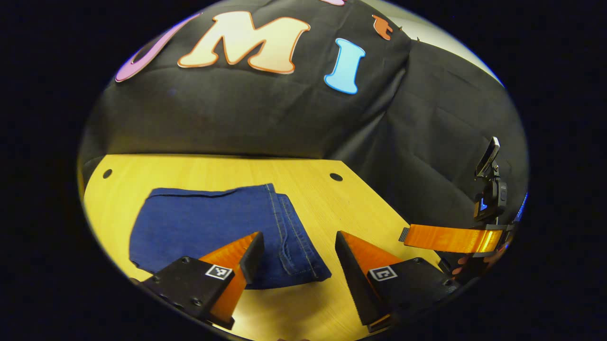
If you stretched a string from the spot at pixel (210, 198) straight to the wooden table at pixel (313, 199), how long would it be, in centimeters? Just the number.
25.8
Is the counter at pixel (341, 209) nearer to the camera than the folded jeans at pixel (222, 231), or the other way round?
folded jeans
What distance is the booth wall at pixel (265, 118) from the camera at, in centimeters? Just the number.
41.9
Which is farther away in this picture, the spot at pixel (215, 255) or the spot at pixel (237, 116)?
spot at pixel (237, 116)
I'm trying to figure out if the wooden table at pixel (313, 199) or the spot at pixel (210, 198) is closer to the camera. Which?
spot at pixel (210, 198)
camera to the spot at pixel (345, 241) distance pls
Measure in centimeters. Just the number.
12.0
